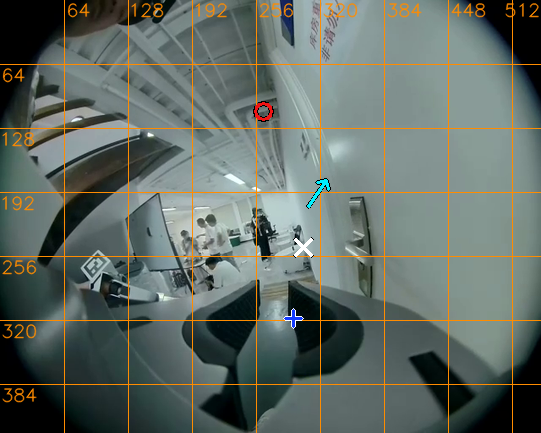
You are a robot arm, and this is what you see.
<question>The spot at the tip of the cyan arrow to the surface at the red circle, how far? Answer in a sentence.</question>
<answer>I get 122.0 centimetres.</answer>
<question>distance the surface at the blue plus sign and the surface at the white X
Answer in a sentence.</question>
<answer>They're about 313.7 centimetres apart.</answer>
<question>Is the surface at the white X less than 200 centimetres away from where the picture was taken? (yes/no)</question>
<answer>No.</answer>
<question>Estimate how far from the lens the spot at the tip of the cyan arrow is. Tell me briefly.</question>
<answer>Around 46.1 centimetres.</answer>
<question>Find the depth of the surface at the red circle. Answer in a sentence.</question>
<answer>Its depth is about 112.0 centimetres.</answer>
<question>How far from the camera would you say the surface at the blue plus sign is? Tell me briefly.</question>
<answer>Looks like 8.8 centimetres.</answer>
